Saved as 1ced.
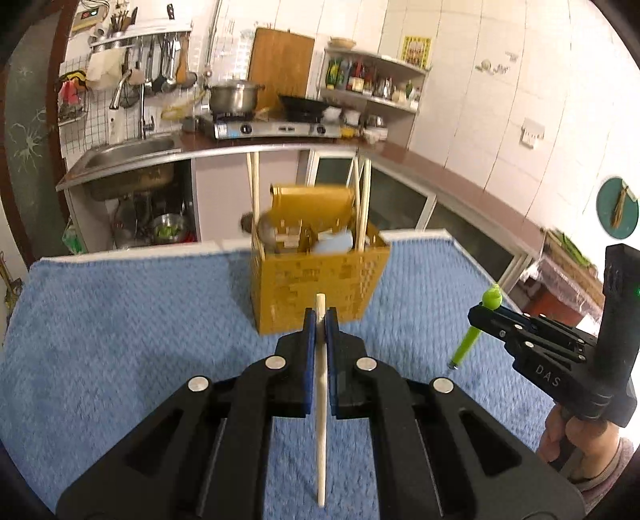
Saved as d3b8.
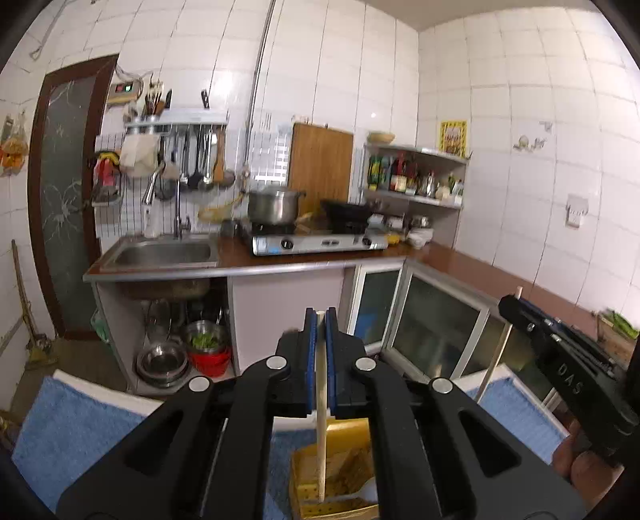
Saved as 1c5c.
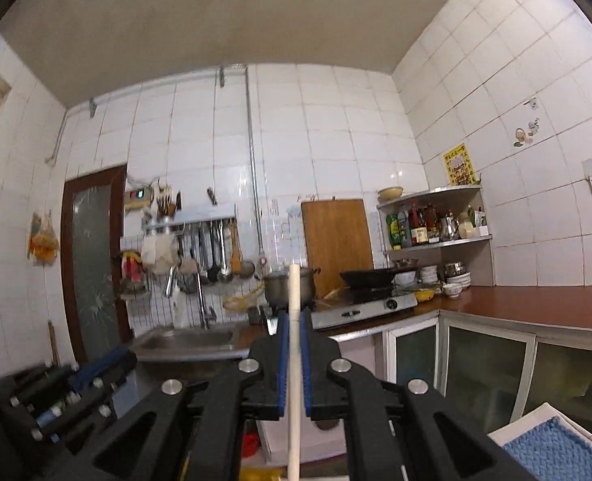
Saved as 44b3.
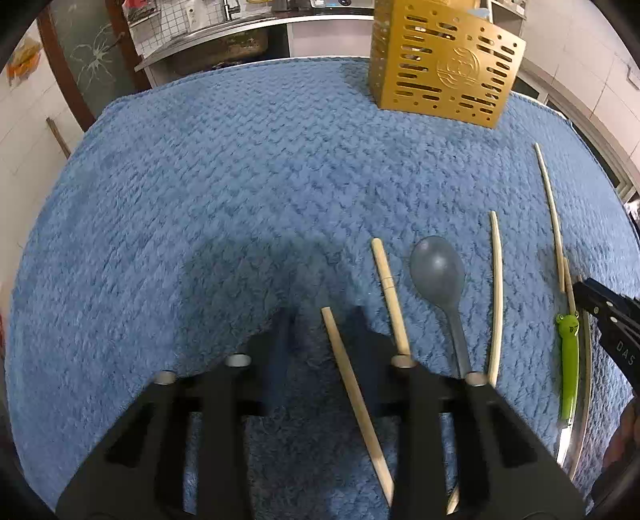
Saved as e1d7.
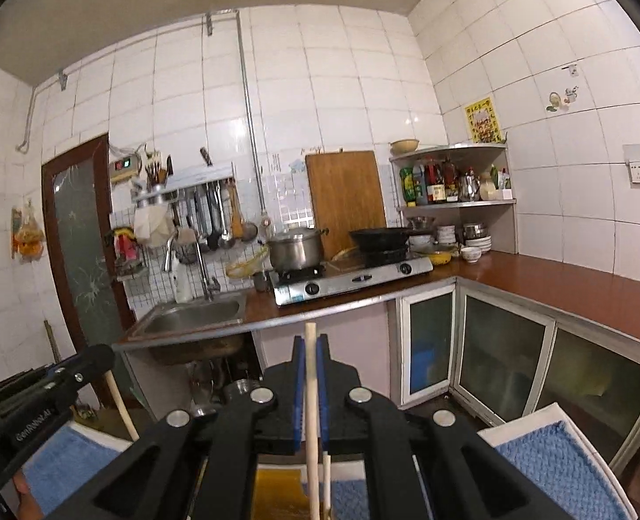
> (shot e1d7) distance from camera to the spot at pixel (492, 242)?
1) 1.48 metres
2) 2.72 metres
1)
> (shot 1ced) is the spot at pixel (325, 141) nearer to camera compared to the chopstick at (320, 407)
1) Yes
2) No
2)
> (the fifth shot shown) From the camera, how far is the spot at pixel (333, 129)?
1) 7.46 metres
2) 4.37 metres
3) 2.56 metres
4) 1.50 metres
4)
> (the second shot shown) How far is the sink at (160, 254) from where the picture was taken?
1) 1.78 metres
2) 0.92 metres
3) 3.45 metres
2)
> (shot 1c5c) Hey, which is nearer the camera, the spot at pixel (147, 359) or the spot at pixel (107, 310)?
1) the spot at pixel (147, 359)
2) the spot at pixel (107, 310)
1)
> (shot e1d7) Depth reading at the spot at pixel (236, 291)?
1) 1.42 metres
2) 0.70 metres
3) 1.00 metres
1)
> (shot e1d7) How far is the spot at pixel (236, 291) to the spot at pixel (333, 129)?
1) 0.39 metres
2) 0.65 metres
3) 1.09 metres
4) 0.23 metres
3)
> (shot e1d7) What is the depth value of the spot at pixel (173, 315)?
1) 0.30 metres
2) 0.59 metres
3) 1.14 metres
3)
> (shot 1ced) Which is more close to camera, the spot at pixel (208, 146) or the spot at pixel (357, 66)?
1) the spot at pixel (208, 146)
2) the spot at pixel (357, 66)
1)
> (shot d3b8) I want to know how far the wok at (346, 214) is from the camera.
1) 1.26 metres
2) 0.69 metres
1)
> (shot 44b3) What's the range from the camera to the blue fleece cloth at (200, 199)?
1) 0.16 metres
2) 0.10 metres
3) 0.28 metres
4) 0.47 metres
1)
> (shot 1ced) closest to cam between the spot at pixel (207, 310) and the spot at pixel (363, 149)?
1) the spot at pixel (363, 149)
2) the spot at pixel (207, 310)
2)
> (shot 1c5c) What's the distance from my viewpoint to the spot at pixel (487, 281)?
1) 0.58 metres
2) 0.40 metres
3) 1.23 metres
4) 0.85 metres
3)
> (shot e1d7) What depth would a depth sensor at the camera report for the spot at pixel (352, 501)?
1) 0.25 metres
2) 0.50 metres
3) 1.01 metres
1)
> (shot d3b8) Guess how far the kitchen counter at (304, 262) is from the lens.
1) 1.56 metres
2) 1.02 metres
2)
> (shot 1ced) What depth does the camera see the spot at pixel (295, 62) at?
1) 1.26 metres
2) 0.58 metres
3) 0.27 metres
1)
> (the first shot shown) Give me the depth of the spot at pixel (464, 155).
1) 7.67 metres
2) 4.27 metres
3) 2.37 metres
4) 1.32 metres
4)
